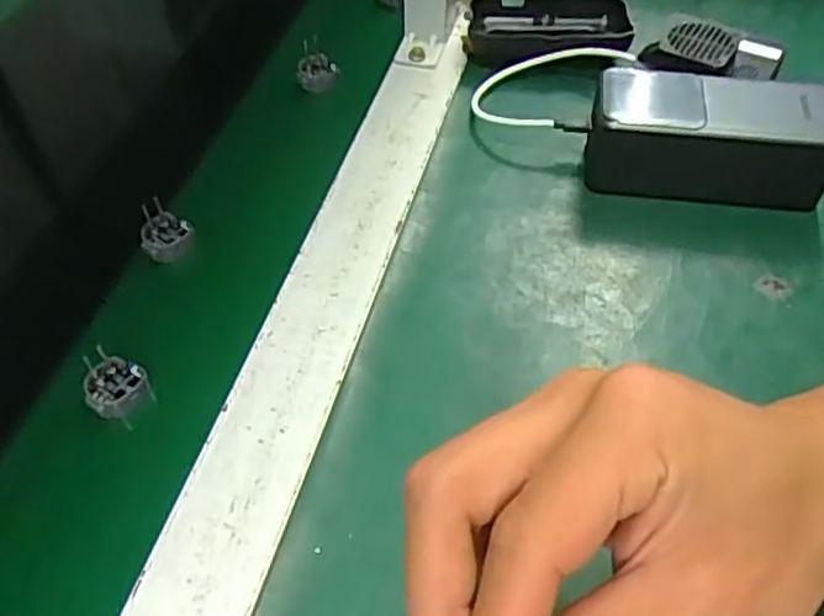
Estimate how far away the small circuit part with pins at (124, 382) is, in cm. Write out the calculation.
Endpoints: (84, 364), (156, 399)
True span ≈ 3.9 cm
Span in the image = sqrt((156 - 84)^2 + (399 - 364)^2) = 80 px
Focal length ≈ 770 px
Depth = focal length * true span / span in the image = 770 * 3.9 / 80 = 37.5 cm
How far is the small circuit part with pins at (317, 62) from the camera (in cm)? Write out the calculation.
Endpoints: (314, 34), (314, 93)
True span ≈ 4.1 cm
Span in the image = 93 - 34 = 59 px
Depth = focal length * true span / span in the image = 770 * 4.1 / 59 = 53.5 cm
